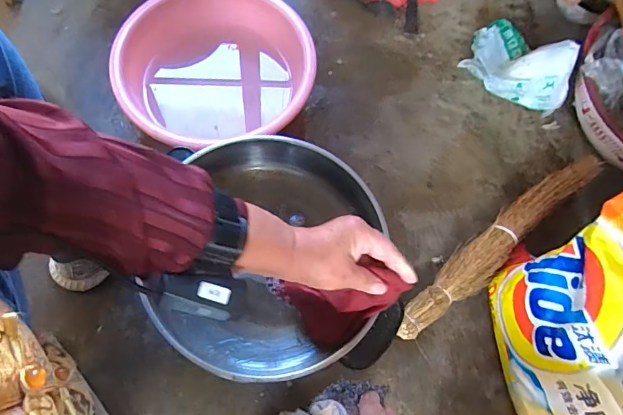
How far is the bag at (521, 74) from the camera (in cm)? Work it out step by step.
Endpoints: (459, 62), (567, 96)
Physical size ≈ 19.9 cm
Apparent size = √((567 - 459)² + (96 - 62)²) = 113 px
Focal length ≈ 420 px
Depth = focal length × physical size / apparent size = 420 × 19.9 / 113 = 74.0 cm
